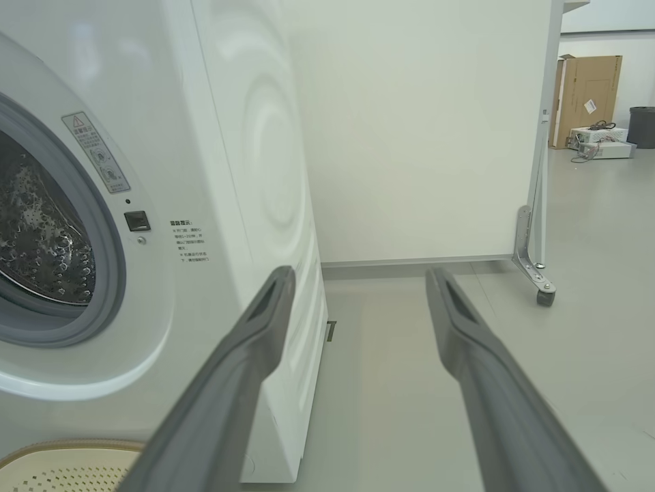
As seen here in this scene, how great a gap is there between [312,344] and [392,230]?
0.508 metres

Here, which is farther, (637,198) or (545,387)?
(637,198)

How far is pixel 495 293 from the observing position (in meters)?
1.019

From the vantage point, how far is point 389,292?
1.123 metres

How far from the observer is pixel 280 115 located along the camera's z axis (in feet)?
1.947

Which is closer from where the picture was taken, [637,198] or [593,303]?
[593,303]

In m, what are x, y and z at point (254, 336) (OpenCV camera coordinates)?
(-0.018, 0.022, 0.080)

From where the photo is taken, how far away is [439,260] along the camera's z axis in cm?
112.4

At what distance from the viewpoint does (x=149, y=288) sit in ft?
1.335

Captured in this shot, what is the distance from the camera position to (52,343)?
458mm

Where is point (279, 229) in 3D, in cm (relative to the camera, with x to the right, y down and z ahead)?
(-7.8, -2.6, 55.3)

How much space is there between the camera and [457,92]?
2.978 ft

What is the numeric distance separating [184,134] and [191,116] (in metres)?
0.017

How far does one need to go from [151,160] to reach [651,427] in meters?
0.881

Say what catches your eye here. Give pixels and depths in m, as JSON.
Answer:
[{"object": "bin", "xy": [647, 126], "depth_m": 2.932}, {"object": "cardboard box", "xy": [590, 95], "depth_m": 3.017}]

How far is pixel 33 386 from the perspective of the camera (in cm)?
48.5

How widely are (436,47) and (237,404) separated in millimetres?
1012
